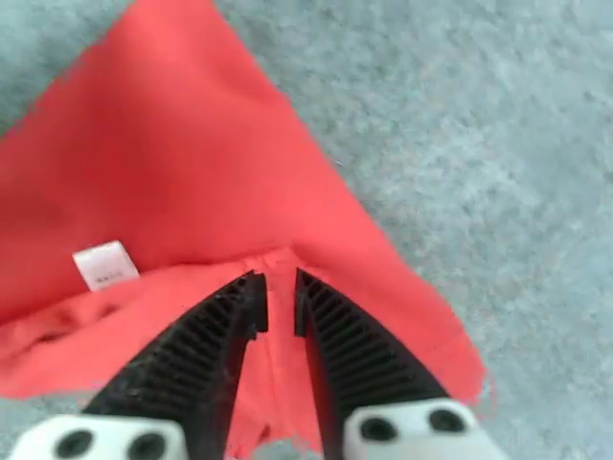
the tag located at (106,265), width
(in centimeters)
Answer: Close to 1.9 centimeters.
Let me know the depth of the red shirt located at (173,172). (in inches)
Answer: It's about 5.8 inches away.
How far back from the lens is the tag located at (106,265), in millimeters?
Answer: It's about 157 millimeters away.
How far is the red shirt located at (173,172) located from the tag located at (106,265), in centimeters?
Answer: The distance is about 4.3 centimeters.
